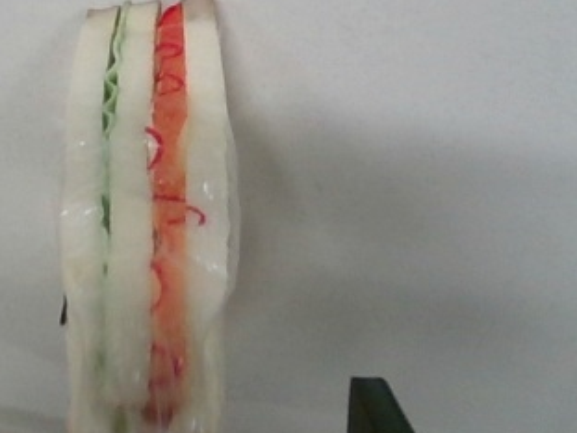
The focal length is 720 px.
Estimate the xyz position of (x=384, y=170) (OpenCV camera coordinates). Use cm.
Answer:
(3.5, -1.8, 27.3)

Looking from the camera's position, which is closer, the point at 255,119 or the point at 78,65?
the point at 78,65

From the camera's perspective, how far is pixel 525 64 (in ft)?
0.868

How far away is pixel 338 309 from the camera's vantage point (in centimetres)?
29.0

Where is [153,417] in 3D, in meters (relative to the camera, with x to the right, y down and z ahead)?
(-0.040, 0.059, 0.213)

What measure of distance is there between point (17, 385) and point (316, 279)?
130 mm

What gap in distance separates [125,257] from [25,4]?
0.353 ft

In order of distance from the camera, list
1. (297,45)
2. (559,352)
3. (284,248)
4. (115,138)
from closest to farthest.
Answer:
(115,138), (297,45), (284,248), (559,352)

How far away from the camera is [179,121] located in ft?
0.711

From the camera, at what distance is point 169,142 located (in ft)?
0.700

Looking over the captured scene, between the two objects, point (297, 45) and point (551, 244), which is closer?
point (297, 45)

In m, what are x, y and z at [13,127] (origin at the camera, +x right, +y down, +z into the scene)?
(-0.102, -0.033, 0.257)

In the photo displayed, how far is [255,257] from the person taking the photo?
28.0cm

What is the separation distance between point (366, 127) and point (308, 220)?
4.1 centimetres

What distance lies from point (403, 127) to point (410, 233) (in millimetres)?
41

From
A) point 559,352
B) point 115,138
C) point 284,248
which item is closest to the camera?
point 115,138

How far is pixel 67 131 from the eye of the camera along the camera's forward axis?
21.1 cm

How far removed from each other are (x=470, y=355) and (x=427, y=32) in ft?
0.421

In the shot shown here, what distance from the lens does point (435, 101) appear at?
0.266m

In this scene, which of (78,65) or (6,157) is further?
(6,157)

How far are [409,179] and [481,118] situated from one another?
1.33 inches

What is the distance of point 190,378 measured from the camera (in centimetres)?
21.1

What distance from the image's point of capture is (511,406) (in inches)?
12.13
